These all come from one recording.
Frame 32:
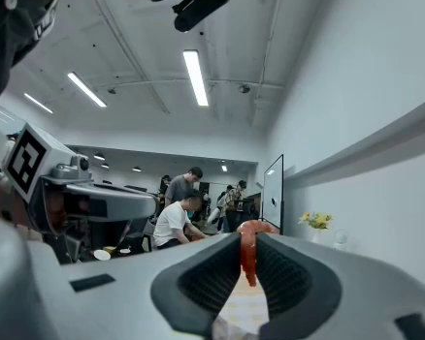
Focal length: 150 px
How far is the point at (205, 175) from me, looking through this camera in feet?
19.4 ft from the camera.
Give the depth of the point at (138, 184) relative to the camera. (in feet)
The depth is 20.6 ft.
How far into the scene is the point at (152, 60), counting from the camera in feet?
Roughly 8.2 ft.
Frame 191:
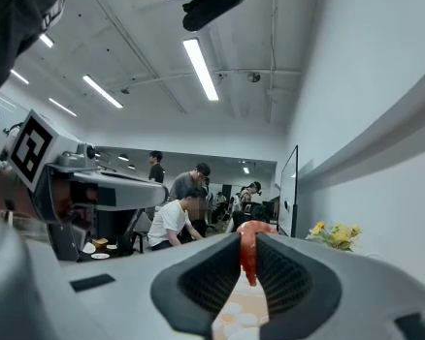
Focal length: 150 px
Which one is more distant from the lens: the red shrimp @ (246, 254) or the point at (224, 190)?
The point at (224, 190) lies farther out.
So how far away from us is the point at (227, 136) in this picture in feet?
I'd estimate 12.4 ft.
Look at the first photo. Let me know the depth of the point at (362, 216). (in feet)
2.0 ft or so.
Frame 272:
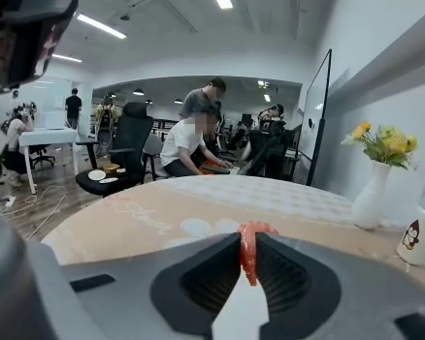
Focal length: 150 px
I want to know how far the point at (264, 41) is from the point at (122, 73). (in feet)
~16.3 ft
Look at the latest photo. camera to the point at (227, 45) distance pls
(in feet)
Looks like 9.2 ft.
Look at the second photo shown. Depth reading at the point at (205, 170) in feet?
About 7.6 ft from the camera.
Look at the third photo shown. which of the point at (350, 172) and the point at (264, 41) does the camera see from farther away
The point at (264, 41) is farther.
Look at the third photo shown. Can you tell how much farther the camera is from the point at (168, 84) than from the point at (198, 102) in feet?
13.1 ft, approximately.
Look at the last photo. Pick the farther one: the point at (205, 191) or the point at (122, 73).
Probably the point at (122, 73).
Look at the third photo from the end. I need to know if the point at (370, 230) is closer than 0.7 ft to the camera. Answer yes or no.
no
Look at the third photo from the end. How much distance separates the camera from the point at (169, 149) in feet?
Estimated at 13.7 ft.
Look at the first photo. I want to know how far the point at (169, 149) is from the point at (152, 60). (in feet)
Around 7.5 ft.
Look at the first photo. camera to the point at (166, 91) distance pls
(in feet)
Approximately 11.2 ft.
